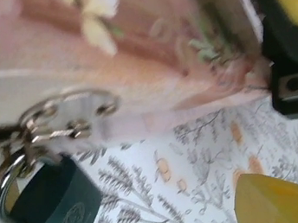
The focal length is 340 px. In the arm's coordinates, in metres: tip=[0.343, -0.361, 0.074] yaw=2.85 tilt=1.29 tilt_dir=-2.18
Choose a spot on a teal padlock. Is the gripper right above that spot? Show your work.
Teal padlock: pixel (50, 209)
Where the gripper would land: (108, 197)
Error right in the image ≈ -0.020 m
Error up in the image ≈ -0.008 m
Image right, in the arm's axes = (cos(yaw), sin(yaw)) = (cos(2.85), sin(2.85)) = (-0.958, 0.287)
Image up, in the arm's axes = (-sin(yaw), cos(yaw)) = (-0.287, -0.958)
Move = error right · image right + error up · image up = -0.020 · (-0.958, 0.287) + (-0.008) · (-0.287, -0.958) = (0.021, 0.002) m
Target = tip + move = (0.343, -0.361) + (0.021, 0.002) = (0.364, -0.359) m
Distance to move = √(0.021² + 0.002²) = 0.021 m
Lined up (within 0.02 m)? 0.021 ≥ 0.02, so no
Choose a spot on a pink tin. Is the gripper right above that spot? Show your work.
Pink tin: pixel (15, 6)
Where the gripper would land: (108, 197)
Error right in the image ≈ -0.055 m
Error up in the image ≈ 0.007 m
Image right, in the arm's axes = (cos(yaw), sin(yaw)) = (cos(2.85), sin(2.85)) = (-0.958, 0.287)
Image up, in the arm's axes = (-sin(yaw), cos(yaw)) = (-0.287, -0.958)
Move = error right · image right + error up · image up = -0.055 · (-0.958, 0.287) + 0.007 · (-0.287, -0.958) = (0.051, -0.022) m
Target = tip + move = (0.343, -0.361) + (0.051, -0.022) = (0.394, -0.383) m
Distance to move = √(0.051² + (-0.022)²) = 0.056 m
Lined up (within 0.02 m)? 0.056 ≥ 0.02, so no
